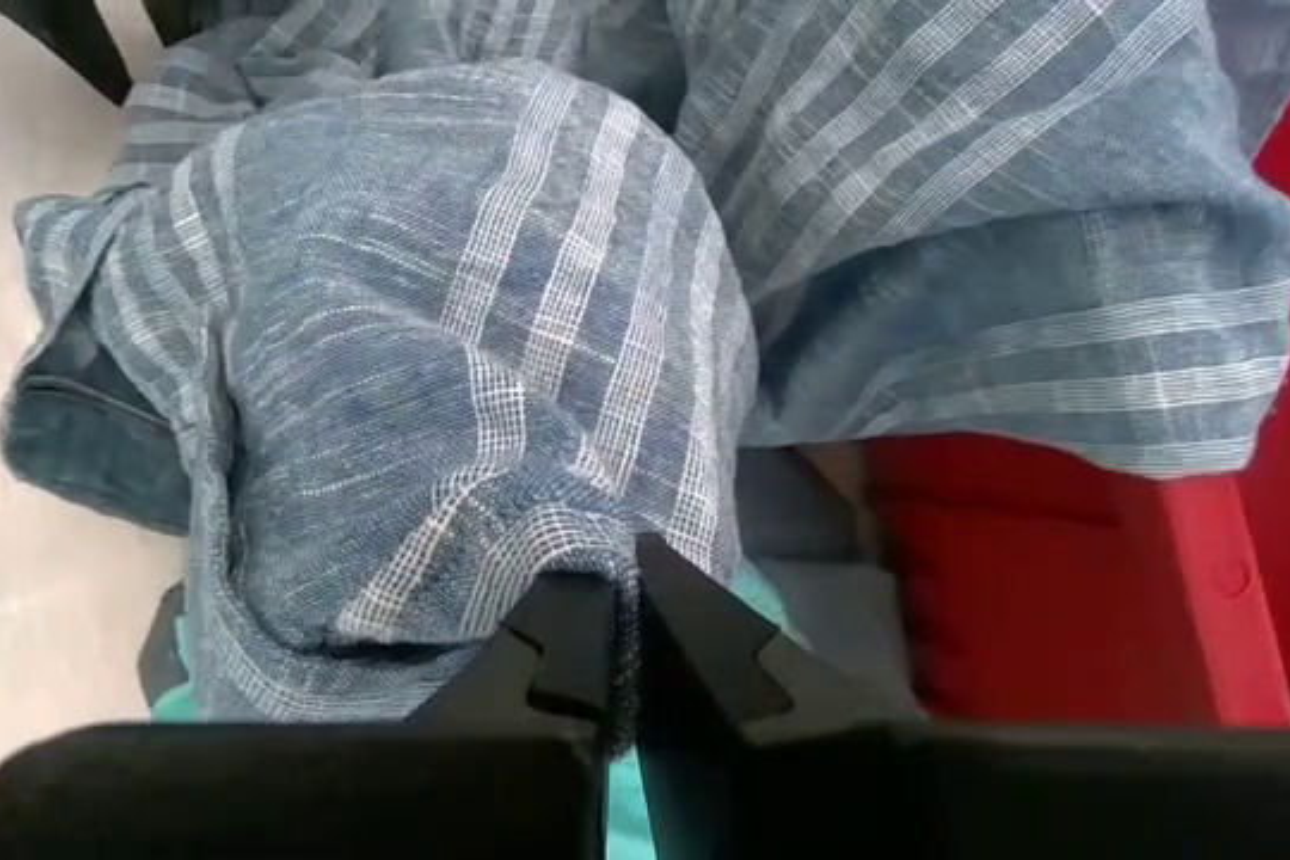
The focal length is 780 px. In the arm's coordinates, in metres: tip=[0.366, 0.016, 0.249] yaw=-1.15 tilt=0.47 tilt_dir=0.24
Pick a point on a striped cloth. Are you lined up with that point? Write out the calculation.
Striped cloth: pixel (581, 562)
Where the gripper would land: (509, 531)
Gap right in the picture ≈ -0.007 m (measured in the arm's xy plane; from this camera angle, the point appears right of the landing spot)
Gap up in the picture ≈ 0.001 m
Picture right, in the arm's axes = (cos(yaw), sin(yaw)) = (cos(-1.15), sin(-1.15)) = (0.408, -0.913)
Picture up, in the arm's axes = (-sin(yaw), cos(yaw)) = (0.913, 0.408)
Move = gap right × picture right + gap up × picture up = -0.007 × (0.408, -0.913) + 0.001 × (0.913, 0.408) = (-0.002, 0.007) m
Goal = tip + move = (0.366, 0.016) + (-0.002, 0.007) = (0.364, 0.023) m
Distance to move = √((-0.002)² + 0.007²) = 0.007 m
Lined up (within 0.02 m)? 0.007 < 0.02, so yes
